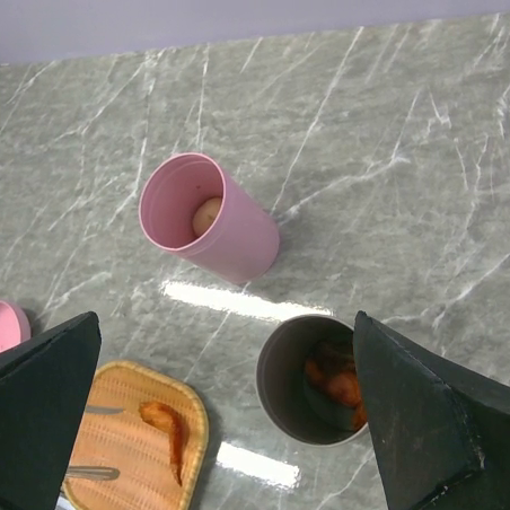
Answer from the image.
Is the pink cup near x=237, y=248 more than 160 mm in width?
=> no
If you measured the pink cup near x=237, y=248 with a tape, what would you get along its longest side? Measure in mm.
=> 179 mm
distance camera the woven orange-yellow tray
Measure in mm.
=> 542 mm
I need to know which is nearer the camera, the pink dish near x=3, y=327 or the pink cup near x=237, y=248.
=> the pink cup
